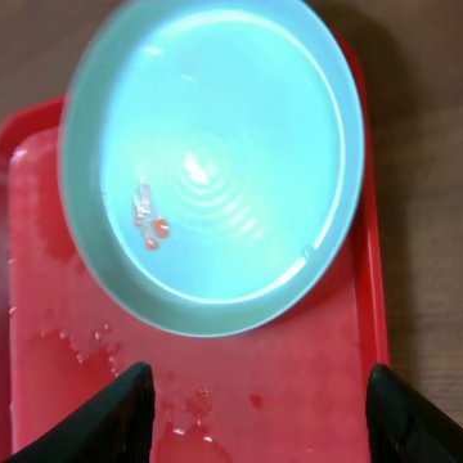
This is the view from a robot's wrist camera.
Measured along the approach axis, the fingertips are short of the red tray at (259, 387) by 9.4 cm.
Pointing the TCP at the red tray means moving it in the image down.
